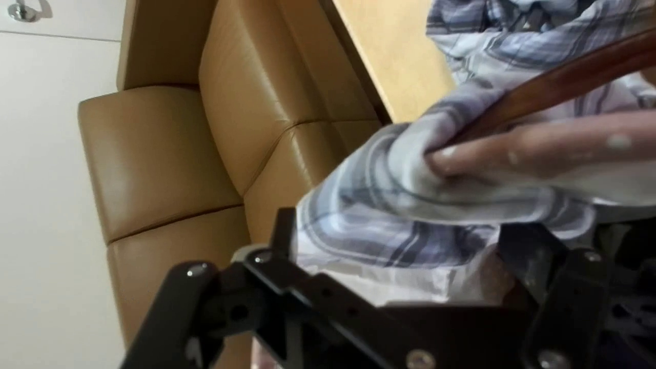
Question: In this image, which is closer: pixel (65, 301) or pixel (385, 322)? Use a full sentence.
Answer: When pixel (65, 301) and pixel (385, 322) are compared by distance to the camera, the closer is pixel (385, 322).

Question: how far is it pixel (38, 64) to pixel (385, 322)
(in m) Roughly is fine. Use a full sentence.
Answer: The 3D distance between pixel (38, 64) and pixel (385, 322) comes to 2.0 m.

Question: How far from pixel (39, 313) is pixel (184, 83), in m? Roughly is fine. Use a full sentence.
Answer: As the crow flies, pixel (184, 83) to pixel (39, 313) is 1.0 m.

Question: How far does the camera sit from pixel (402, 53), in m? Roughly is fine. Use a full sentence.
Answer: From the look of it, pixel (402, 53) is 0.7 m from the camera.

